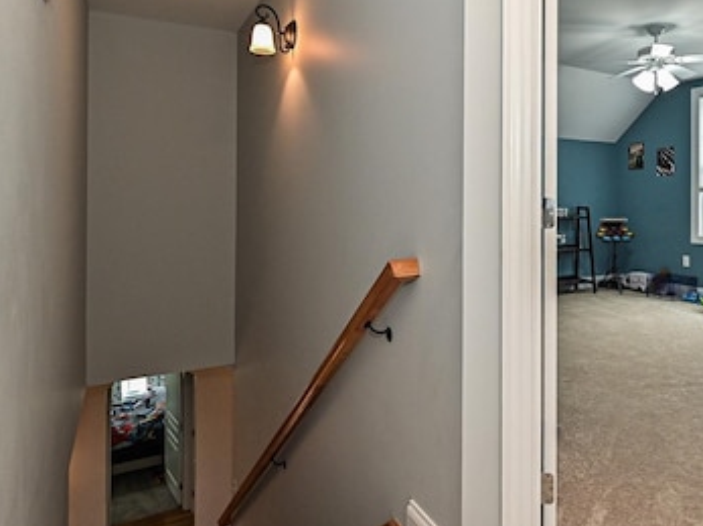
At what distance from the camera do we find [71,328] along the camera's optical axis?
3437 millimetres

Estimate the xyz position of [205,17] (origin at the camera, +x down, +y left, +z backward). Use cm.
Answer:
(-182, 103, -444)

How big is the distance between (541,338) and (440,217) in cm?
46

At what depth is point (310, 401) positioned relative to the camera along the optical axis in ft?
8.62

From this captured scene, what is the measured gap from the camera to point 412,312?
184 centimetres

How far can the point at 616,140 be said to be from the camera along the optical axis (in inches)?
286

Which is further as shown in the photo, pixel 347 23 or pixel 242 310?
pixel 242 310

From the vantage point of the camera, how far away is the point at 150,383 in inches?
357

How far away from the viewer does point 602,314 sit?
217 inches

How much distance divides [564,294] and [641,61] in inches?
129

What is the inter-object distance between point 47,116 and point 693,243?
6.47 meters

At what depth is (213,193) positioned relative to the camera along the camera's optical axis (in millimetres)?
4841

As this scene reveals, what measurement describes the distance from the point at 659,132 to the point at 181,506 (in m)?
7.33

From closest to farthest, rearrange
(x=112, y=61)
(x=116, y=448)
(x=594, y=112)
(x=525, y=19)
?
(x=525, y=19) → (x=112, y=61) → (x=594, y=112) → (x=116, y=448)

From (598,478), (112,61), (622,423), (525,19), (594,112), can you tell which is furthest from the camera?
(594,112)

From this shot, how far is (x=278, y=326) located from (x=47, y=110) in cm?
173

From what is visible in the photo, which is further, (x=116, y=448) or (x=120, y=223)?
(x=116, y=448)

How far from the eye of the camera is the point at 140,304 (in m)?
4.76

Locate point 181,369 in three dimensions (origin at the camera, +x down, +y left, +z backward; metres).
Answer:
(0.83, 1.28, -4.88)

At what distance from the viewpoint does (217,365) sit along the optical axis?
498 cm

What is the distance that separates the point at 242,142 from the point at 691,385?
3636 millimetres

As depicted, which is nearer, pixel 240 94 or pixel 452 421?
pixel 452 421

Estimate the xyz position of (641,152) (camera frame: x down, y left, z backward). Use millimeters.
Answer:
(-1465, -3830, -6901)
